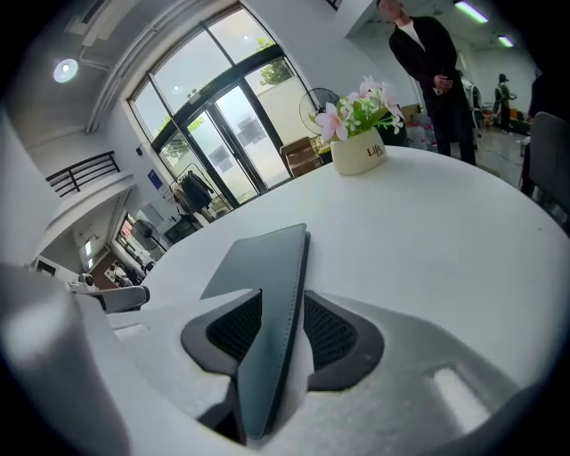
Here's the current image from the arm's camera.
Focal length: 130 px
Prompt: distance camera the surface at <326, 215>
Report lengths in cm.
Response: It's about 20.8 centimetres away.

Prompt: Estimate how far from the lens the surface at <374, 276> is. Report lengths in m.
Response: 0.103 metres.

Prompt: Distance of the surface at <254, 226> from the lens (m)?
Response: 0.311 metres from the camera.

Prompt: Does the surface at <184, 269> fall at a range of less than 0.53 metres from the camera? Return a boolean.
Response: True

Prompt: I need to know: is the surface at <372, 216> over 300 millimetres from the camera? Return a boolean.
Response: False

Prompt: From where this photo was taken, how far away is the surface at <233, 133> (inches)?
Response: The depth is 92.5 inches.

